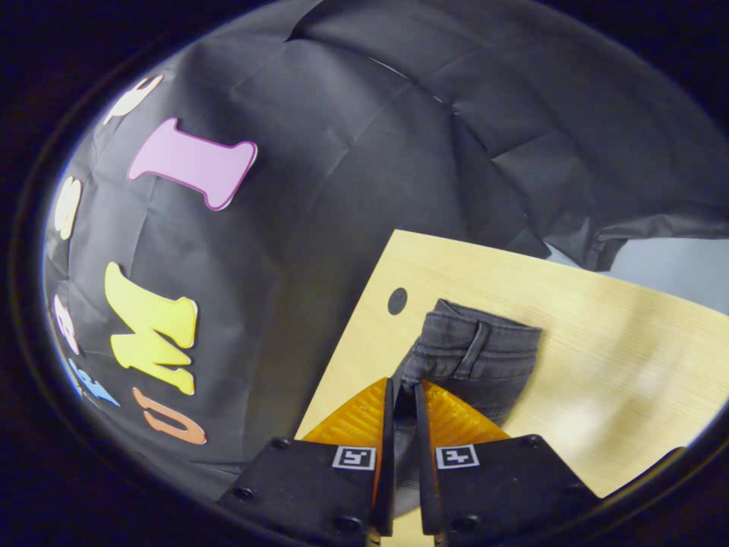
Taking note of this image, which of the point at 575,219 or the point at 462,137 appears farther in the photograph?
the point at 575,219

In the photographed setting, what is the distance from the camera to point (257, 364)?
50.1 cm

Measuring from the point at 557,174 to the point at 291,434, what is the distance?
4.244 feet

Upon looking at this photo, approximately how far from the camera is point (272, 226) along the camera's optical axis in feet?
1.482

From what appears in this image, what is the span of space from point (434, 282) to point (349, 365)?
285 mm

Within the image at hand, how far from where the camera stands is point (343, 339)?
0.565 m

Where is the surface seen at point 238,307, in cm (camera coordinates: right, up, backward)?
(-26.1, -7.5, -44.9)

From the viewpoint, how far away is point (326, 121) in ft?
1.438

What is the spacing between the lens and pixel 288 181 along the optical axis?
448mm

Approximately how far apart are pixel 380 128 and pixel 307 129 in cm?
17.0

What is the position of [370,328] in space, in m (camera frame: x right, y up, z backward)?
(0.011, -0.127, -0.483)

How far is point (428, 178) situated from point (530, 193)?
0.419m

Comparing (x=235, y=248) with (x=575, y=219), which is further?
(x=575, y=219)

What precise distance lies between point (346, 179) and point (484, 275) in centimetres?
37.2

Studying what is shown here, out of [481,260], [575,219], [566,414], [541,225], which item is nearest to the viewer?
[566,414]

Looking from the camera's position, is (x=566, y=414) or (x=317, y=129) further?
(x=317, y=129)

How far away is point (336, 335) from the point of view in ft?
1.914

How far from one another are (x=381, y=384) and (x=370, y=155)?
0.529 metres

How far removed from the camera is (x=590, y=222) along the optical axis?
1.945 ft

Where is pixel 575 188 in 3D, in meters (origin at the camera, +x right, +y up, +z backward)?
(0.683, 0.338, -0.531)

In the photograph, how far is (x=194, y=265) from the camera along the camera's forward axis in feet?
1.286

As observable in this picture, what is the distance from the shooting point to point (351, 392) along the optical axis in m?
0.443

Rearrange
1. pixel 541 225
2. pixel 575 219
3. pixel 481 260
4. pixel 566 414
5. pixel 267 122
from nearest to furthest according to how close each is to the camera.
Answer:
pixel 566 414
pixel 481 260
pixel 267 122
pixel 575 219
pixel 541 225
